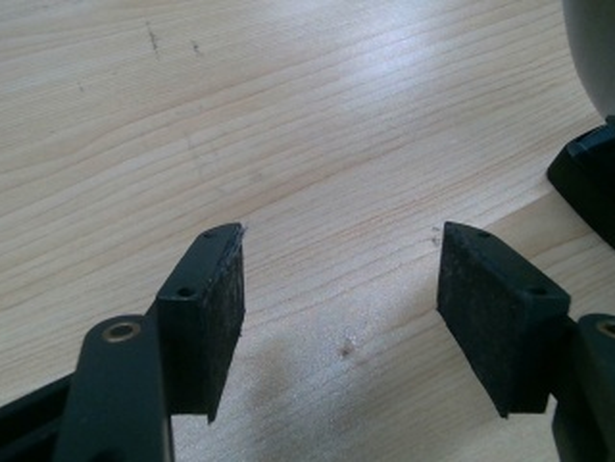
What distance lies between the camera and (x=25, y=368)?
138mm

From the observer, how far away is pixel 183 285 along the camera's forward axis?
0.073 m

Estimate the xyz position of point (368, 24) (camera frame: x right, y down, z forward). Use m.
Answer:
(0.033, -0.115, 0.231)

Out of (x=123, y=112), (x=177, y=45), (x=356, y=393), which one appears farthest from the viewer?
(x=177, y=45)

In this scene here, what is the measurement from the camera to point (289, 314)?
0.143 m

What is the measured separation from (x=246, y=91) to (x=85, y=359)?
0.559ft

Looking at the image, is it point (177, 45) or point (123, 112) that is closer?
point (123, 112)

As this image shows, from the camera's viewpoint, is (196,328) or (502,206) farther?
(502,206)

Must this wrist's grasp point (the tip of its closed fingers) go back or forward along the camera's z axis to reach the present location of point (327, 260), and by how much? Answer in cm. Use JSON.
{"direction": "forward", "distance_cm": 4.0}

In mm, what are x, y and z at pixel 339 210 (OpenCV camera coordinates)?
(12, -8, 165)

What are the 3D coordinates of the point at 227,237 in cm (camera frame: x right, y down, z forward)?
(-1.8, 0.1, 9.3)

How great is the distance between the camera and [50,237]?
0.165 m

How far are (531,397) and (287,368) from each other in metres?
0.076

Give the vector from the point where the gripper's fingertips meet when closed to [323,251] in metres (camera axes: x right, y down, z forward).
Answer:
(-0.002, 0.000, 0.042)

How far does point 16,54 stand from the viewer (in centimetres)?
23.2

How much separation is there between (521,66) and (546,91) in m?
0.020

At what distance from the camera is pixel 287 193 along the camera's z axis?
171 mm

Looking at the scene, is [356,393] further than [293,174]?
No

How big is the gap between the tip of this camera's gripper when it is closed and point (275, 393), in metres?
0.050

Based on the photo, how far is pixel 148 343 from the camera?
0.208ft

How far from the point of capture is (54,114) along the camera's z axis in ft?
0.669

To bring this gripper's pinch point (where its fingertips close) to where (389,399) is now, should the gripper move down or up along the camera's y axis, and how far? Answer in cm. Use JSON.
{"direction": "down", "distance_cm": 4.4}

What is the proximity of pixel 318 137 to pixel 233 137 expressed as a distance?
39mm

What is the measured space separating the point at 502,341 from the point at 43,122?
8.66 inches

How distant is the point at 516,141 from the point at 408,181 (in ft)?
0.173

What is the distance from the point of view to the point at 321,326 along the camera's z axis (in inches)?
5.54

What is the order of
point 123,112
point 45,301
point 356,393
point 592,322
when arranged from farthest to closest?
point 123,112 → point 45,301 → point 356,393 → point 592,322
